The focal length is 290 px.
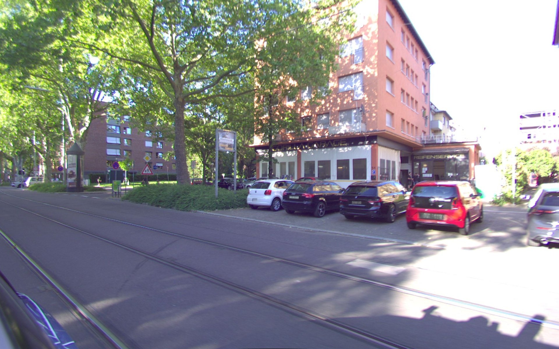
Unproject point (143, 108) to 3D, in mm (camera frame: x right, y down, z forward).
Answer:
(-15758, -7547, 34813)

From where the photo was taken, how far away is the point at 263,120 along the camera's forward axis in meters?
24.9

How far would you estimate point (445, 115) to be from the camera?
156 ft

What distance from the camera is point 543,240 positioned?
6522 millimetres

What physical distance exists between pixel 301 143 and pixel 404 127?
10.4 metres

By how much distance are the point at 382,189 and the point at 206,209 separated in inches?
316

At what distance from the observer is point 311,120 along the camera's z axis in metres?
26.7

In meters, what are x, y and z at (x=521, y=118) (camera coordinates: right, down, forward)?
(36.88, -8.00, 43.47)

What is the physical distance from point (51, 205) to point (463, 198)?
19056 millimetres

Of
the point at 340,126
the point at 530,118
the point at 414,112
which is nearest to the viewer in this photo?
the point at 340,126

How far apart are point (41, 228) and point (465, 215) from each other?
12.0 metres

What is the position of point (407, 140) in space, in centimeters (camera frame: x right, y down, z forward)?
(1178, -284, 2588)

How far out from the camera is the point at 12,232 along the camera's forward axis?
25.9 feet

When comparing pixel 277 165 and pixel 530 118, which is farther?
pixel 530 118

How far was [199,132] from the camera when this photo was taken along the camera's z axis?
28.0 m

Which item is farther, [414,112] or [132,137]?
[132,137]

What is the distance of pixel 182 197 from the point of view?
15.1 meters

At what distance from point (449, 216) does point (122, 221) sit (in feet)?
33.8

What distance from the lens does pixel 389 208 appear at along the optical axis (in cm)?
961

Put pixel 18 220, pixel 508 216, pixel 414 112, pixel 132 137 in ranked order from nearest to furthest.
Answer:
pixel 18 220 → pixel 508 216 → pixel 414 112 → pixel 132 137

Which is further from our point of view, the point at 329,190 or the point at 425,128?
the point at 425,128

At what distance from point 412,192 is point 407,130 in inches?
878

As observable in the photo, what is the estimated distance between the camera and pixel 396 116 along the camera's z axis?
1019 inches
